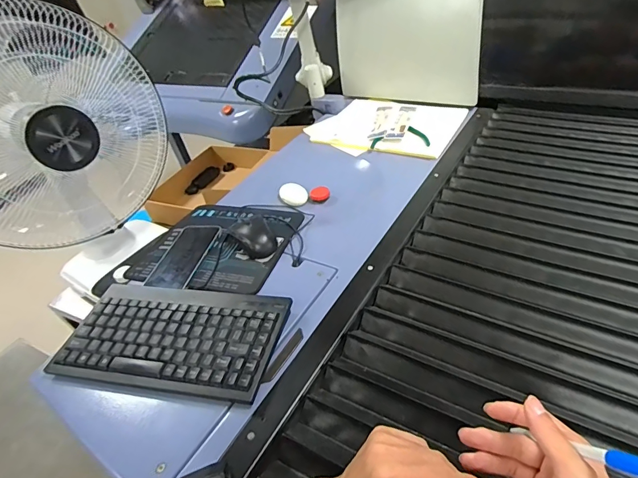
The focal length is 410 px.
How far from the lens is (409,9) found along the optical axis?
0.99 m

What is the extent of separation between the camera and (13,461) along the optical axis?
0.84m

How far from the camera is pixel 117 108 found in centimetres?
99.3

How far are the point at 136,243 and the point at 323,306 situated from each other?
81.9 cm

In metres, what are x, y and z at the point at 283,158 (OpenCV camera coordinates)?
(-0.078, -0.183, 0.935)

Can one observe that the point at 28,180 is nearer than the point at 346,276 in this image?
No

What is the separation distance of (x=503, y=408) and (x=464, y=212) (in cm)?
41.4

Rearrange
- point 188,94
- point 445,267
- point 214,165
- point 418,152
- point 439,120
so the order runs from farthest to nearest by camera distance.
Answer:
point 188,94 → point 214,165 → point 439,120 → point 418,152 → point 445,267

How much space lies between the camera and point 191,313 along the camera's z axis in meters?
0.57

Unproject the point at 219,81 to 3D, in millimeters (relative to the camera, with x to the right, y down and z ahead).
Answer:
(-461, -743, 1971)

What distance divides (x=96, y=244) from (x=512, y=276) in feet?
3.36

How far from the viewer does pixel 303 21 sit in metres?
1.03

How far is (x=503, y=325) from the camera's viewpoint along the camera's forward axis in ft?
1.71

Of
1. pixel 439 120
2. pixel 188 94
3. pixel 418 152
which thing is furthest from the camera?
pixel 188 94

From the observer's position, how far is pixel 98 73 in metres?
0.95

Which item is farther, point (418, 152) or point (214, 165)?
point (214, 165)

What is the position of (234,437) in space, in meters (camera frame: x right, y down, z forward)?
(-0.091, 0.217, 0.455)

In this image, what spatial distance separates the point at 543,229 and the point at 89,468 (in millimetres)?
902

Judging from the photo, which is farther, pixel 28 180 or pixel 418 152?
pixel 28 180

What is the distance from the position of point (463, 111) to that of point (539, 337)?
66.8cm

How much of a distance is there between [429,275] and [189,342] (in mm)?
347

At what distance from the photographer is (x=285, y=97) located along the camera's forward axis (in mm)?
1766

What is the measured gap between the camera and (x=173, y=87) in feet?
5.80
